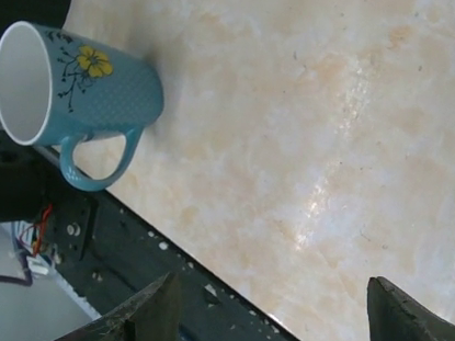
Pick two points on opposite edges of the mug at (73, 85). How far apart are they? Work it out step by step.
Real size ≈ 8.5 cm
Opposite edges: (37, 145), (100, 43)
Size in pixels = √((100 − 37)² + (145 − 43)²) = 120 px
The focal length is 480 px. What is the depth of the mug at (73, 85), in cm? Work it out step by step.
Distance = focal length × real size ÷ size in pixels = 480 × 8.5 ÷ 120 = 34.0 cm
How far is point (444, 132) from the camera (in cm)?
26.4
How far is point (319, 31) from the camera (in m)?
0.303
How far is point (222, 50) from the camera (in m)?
0.352
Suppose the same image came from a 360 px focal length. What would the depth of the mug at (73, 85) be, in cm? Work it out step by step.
Distance = focal length × real size ÷ size in pixels = 360 × 8.5 ÷ 120 = 25.5 cm
